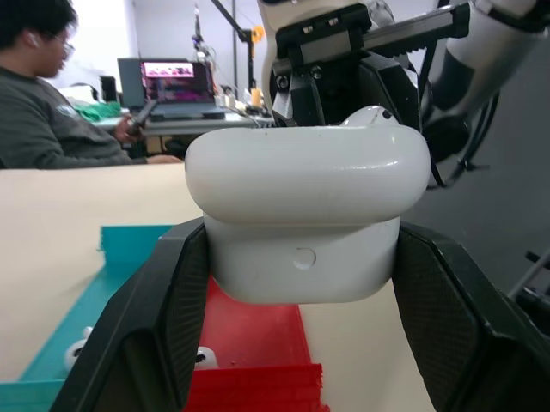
[request] What is the depth value of point (317, 267)? Reply in plain English.
[reply] 8.6 cm, roughly.
[request] Compared with point (324, 108), is point (203, 140) closer to the camera?
[reply] yes
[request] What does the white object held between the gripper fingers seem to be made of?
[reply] It seems to be made of smooth, glossy plastic.
[request] Work out which of point (450, 286) and point (389, 242) is closer to the camera. Reply in plain English.
[reply] That would be point (450, 286).
[request] In terms of distance to the camera, which is greater: point (113, 250) or the glossy white rounded hinged case at (308, 210)? Reply in plain English.
[reply] Point (113, 250), it's more distant.
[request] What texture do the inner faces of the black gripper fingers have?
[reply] Fine ridges
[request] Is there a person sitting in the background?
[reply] Yes, a person is sitting at the left side of the background.
